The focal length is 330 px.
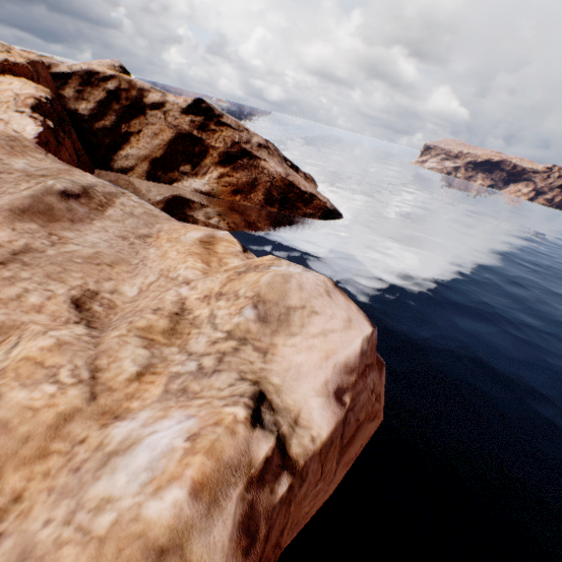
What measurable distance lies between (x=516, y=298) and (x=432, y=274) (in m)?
8.58

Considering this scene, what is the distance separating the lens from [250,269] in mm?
8010

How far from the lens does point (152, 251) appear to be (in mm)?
8981

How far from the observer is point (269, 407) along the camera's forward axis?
490 centimetres

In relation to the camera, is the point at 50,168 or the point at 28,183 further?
the point at 50,168

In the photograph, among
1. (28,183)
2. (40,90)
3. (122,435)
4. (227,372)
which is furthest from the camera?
(40,90)

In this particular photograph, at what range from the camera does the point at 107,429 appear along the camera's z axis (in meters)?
4.37

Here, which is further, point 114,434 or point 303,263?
point 303,263

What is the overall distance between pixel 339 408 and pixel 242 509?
2.49 m

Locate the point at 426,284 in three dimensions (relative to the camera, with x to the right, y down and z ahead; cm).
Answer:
(1323, 21, 2990)

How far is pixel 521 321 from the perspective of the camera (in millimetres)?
27889

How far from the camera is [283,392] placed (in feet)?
17.4

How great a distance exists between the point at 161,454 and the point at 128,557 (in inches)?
35.2

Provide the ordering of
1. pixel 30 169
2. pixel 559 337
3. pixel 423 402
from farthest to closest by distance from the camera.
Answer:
pixel 559 337 > pixel 423 402 > pixel 30 169

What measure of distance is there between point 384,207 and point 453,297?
29199 millimetres

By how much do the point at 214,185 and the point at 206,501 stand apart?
36663mm

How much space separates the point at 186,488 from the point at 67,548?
1.22 metres

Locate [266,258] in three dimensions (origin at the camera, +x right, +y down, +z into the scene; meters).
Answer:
(-0.37, -0.59, 8.34)

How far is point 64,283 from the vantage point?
292 inches

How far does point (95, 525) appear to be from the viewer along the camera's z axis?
3.38m

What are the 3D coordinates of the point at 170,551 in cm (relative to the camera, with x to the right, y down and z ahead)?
(-103, 250, 313)

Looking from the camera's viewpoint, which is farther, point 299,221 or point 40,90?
point 299,221

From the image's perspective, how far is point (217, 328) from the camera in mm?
6384
